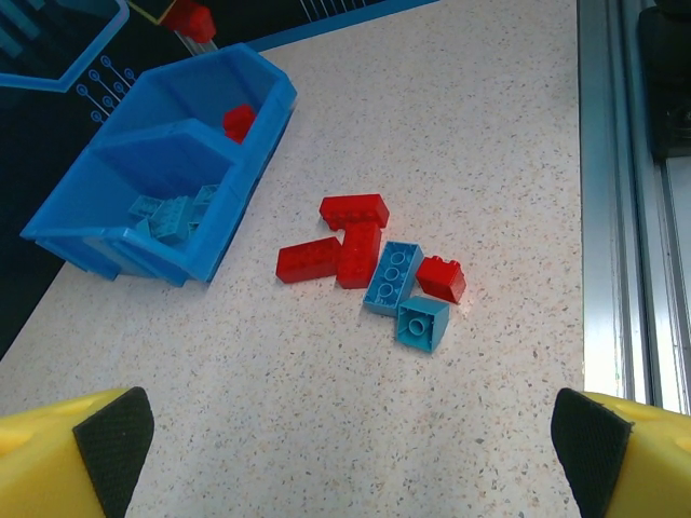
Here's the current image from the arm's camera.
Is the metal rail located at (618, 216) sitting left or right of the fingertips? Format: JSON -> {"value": "right"}
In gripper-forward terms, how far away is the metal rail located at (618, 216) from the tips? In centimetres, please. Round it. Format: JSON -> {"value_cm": 25}
